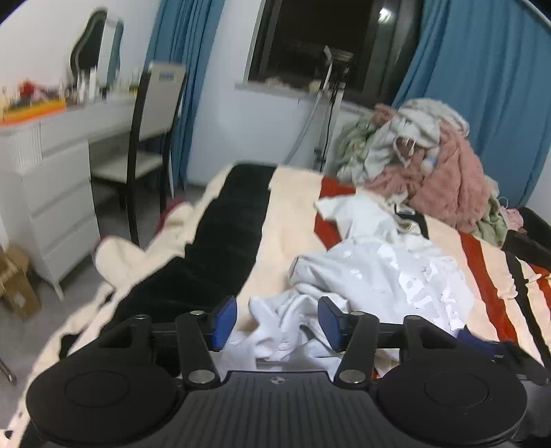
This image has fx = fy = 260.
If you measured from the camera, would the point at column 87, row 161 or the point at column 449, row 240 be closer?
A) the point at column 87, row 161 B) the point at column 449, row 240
B
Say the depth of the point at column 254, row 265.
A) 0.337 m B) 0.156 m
A
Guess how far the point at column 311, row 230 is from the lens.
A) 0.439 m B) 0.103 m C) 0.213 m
A
